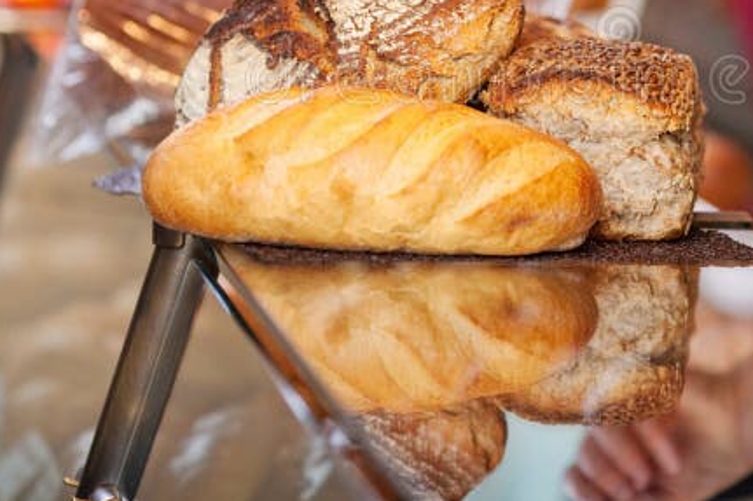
The distance between the lens and the dark crusted bread loaf located at x=366, y=20 is 153 centimetres.
The distance between the lens and the baguette located at x=373, y=177 is 142 centimetres.
The distance between the lens and point x=647, y=133 is 149 centimetres.
The distance between the lens and the plastic bread bag located at x=137, y=39 is 177 centimetres.
The distance between the lens and point x=364, y=295 is 139 centimetres.
The distance between the lens and point x=561, y=390 is 134 centimetres.
